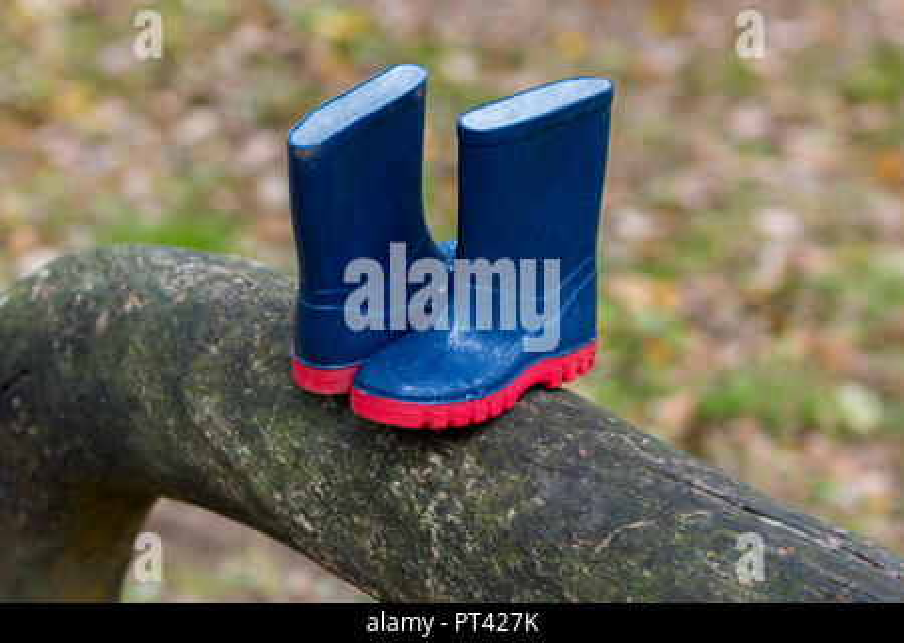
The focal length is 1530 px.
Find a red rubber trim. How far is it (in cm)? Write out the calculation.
Pixel: (473, 406)
Edges: (358, 414), (595, 358)
Size in the image = √((595 − 358)² + (414 − 358)²) = 244 px
Actual size ≈ 13.1 cm
Depth = focal length × actual size / size in the image = 1530 × 13.1 / 244 = 82.1 cm
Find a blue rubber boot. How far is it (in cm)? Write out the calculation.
Pixel: (499, 228)
Edges: (438, 429), (587, 79)
Size in the image = √((587 − 438)² + (429 − 79)²) = 380 px
Actual size ≈ 21.1 cm
Depth = focal length × actual size / size in the image = 1530 × 21.1 / 380 = 85.0 cm
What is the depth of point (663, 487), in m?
0.789
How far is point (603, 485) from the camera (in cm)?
79.4
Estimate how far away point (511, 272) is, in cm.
86.3
